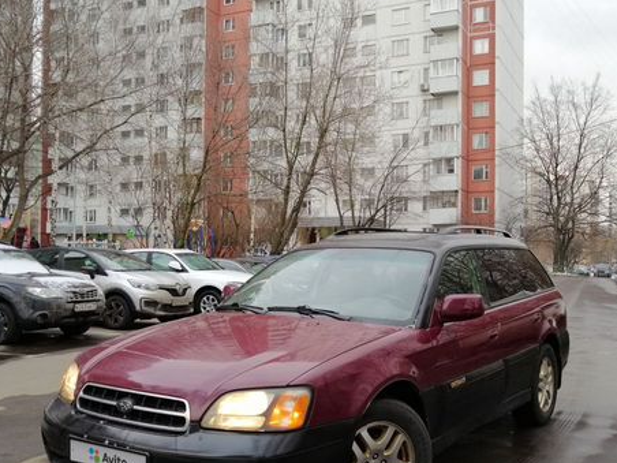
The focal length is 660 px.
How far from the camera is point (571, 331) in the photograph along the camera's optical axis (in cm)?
1284

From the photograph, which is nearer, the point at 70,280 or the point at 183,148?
the point at 70,280

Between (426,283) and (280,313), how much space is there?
0.93 m

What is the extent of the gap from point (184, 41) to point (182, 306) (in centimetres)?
1481

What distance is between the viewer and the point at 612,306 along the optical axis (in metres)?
18.7

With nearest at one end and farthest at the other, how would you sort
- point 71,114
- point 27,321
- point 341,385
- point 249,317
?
point 341,385 < point 249,317 < point 27,321 < point 71,114

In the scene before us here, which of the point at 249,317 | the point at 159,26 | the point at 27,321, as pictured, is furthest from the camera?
the point at 159,26

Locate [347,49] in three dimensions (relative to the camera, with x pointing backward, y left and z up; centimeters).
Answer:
(-2867, -168, 776)

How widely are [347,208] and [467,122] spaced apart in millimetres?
19201

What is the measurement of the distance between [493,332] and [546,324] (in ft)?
4.21

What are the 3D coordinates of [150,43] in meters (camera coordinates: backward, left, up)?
(-22.73, 5.25, 6.28)

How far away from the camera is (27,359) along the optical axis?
9165 millimetres

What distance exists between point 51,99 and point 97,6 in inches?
126

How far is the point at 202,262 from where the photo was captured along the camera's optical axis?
15.9m

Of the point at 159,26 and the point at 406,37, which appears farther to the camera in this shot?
the point at 406,37

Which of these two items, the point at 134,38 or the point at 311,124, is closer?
the point at 134,38

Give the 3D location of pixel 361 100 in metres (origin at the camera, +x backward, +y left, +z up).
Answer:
(-30.02, -2.38, 5.89)

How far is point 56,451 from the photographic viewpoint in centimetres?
336

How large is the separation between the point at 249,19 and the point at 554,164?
99.0ft

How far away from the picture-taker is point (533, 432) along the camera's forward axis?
5289mm

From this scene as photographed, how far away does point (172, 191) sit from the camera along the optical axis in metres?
30.1

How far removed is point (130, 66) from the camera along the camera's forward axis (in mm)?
21318

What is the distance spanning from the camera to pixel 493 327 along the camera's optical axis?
177 inches
